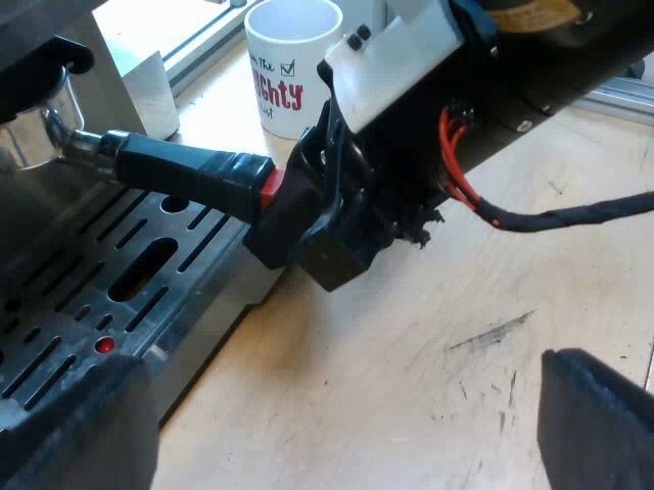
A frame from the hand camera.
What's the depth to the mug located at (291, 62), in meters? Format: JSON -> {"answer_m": 0.497}
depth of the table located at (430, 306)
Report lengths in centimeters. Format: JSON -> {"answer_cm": 42.6}
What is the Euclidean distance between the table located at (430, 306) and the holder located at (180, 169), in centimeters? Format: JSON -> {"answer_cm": 21.0}
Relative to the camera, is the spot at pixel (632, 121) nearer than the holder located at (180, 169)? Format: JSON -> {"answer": false}
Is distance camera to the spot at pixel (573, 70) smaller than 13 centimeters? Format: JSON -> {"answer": false}
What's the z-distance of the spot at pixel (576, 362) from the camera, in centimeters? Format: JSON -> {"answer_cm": 10.9}
